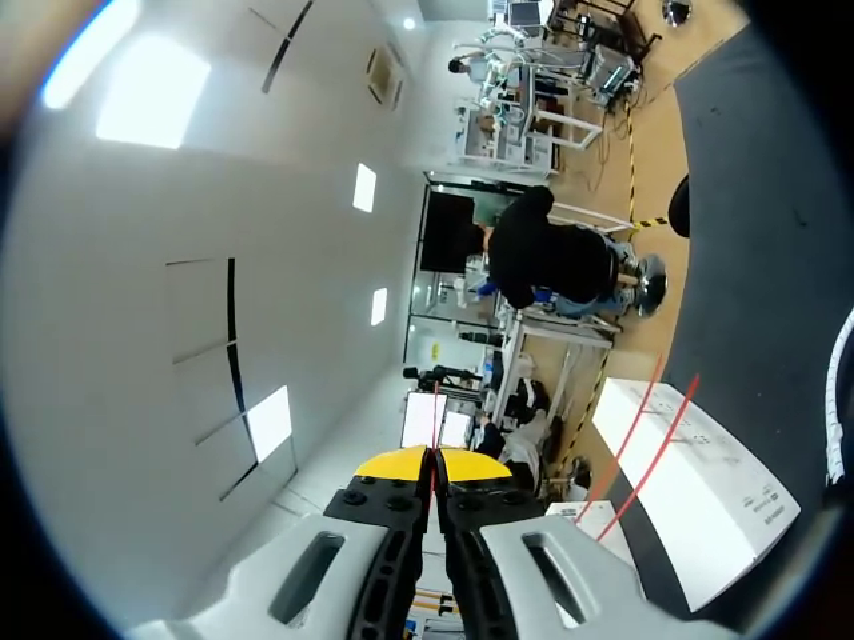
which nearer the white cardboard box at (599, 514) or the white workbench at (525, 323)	white cardboard box
